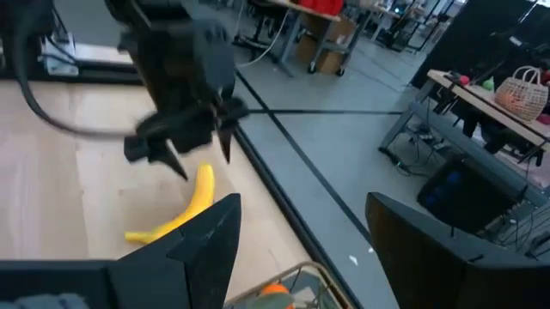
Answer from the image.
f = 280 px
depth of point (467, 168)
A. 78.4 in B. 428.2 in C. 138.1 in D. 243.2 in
A

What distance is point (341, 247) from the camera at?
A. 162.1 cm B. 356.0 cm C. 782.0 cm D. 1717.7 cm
A

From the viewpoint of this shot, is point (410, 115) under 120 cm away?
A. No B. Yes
A

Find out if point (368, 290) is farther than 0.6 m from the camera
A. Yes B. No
A

